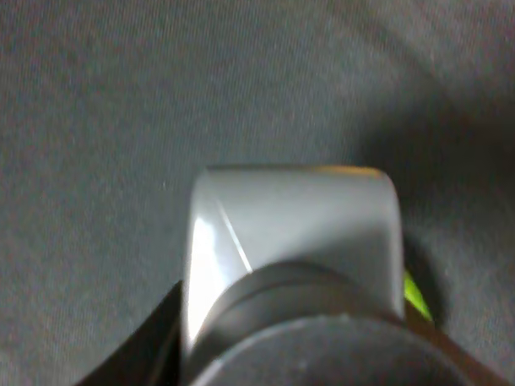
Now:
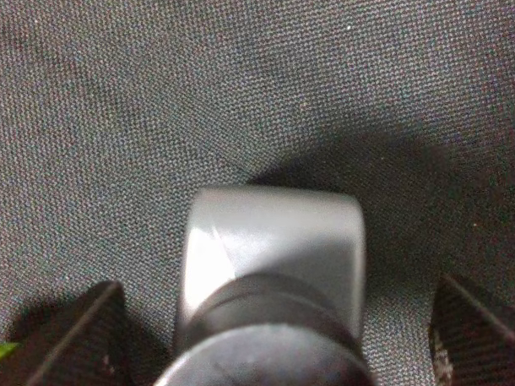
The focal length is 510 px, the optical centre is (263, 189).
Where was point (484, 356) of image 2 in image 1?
on the gripper
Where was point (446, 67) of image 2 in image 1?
out of view
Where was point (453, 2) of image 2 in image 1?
out of view
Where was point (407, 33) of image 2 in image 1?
out of view
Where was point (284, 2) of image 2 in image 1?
out of view
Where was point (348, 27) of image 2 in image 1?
out of view
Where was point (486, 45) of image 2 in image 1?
out of view
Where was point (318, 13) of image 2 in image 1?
out of view
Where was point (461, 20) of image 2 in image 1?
out of view
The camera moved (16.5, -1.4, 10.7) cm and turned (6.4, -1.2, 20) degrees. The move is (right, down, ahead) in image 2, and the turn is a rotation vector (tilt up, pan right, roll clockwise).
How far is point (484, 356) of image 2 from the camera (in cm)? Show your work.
In image 1: it moves with the camera, so can't triangulate
Depth by eye ~ 8.5 cm
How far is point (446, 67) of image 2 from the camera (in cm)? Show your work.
In image 1: out of view, so can't triangulate
Depth by eye ~ 19.1 cm
